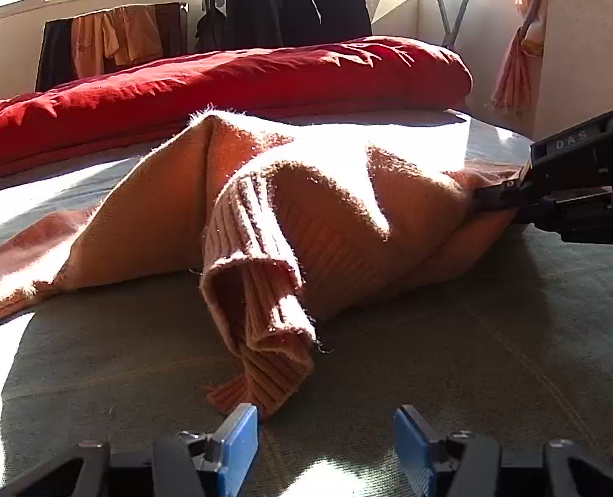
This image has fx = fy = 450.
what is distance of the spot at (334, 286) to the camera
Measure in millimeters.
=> Estimated at 245 mm.
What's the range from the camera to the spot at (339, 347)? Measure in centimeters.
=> Depth: 25.4 cm.
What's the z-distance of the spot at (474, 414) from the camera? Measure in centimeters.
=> It's about 20.7 cm away.
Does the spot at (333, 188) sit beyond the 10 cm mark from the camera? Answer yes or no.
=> yes
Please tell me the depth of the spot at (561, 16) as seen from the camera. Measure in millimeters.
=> Around 1598 mm.
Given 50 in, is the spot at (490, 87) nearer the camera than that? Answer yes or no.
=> no
